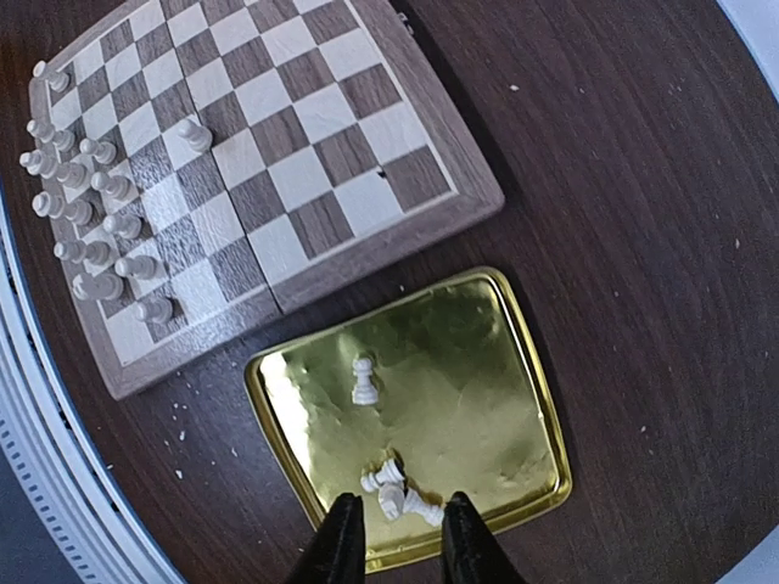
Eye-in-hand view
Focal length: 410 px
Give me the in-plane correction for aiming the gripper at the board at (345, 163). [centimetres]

3.1 centimeters left, then 6.1 centimeters up

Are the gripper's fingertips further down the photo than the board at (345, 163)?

yes

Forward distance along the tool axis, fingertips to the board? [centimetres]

17.4 centimeters

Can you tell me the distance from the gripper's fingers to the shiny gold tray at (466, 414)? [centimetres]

17.1 centimeters

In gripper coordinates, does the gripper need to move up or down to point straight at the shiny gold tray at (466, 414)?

down

